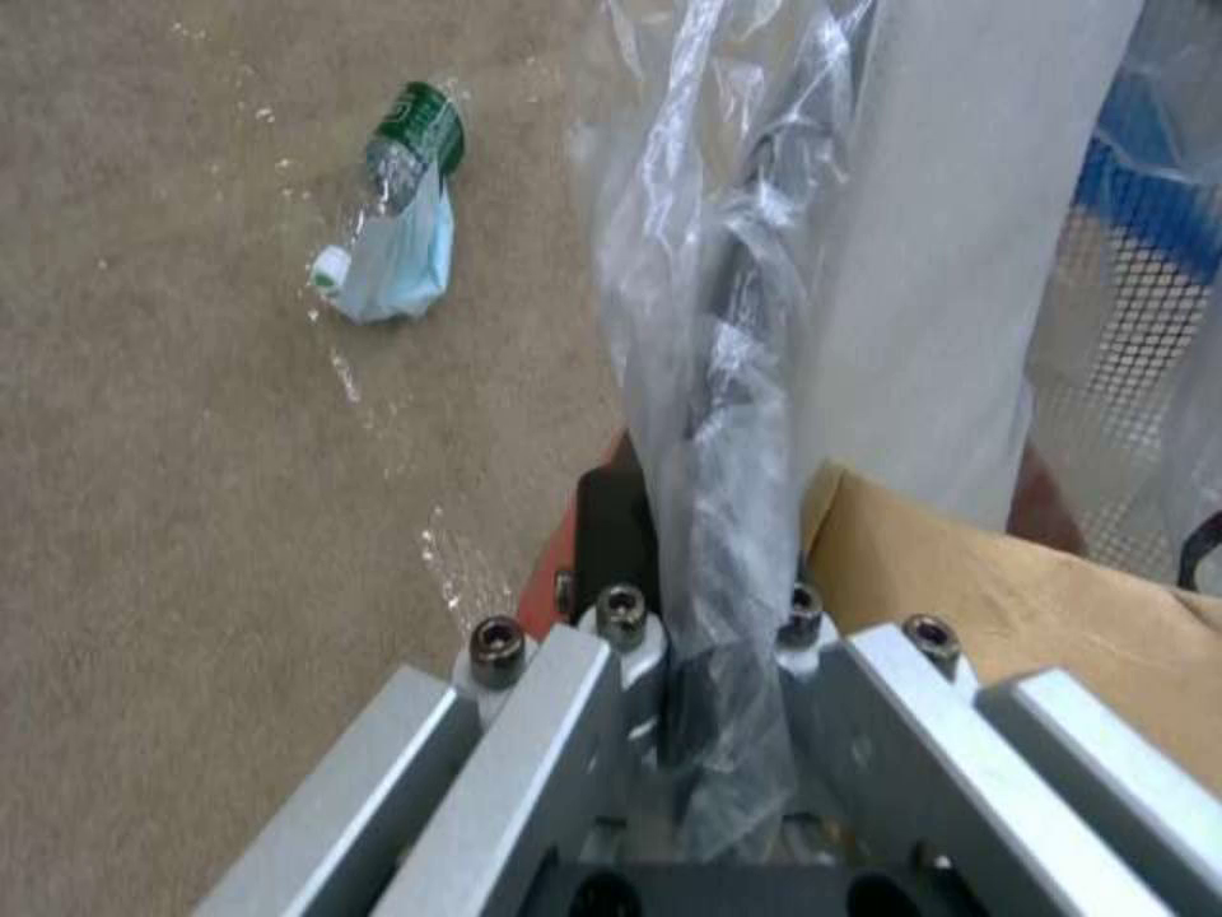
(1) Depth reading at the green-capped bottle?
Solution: The scene depth at the green-capped bottle is 47.1 centimetres.
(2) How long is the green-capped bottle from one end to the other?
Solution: At its longest, the green-capped bottle measures roughly 9.2 centimetres.
